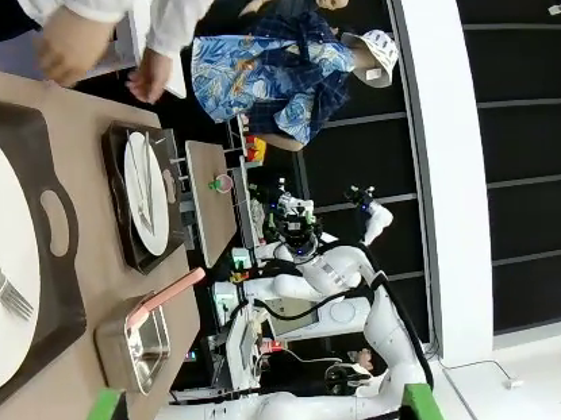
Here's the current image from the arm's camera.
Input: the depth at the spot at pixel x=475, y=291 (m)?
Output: 4.81
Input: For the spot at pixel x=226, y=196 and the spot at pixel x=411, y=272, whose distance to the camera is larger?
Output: spot at pixel x=411, y=272
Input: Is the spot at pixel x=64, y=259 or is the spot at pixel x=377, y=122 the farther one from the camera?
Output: spot at pixel x=377, y=122
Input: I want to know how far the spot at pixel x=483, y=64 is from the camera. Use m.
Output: 4.61
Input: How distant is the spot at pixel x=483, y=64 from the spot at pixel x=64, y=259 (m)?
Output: 4.93
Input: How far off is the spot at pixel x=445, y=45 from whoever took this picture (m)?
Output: 4.47
